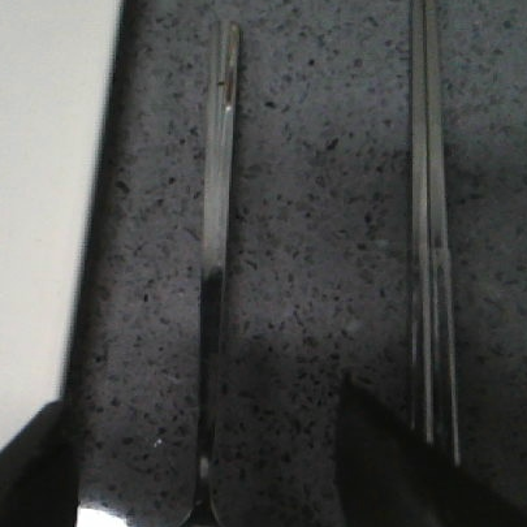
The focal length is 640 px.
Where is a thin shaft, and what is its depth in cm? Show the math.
Location: (228, 34)
Endpoints: (199, 505), (226, 22)
Size in the image = √((226 - 199)² + (505 - 22)²) = 484 px
Real size ≈ 13.7 cm
Distance from the camera = focal length · real size / size in the image = 640 · 13.7 / 484 = 18.1 cm
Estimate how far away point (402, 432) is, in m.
0.095
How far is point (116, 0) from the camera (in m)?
0.182
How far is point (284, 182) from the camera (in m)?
0.184
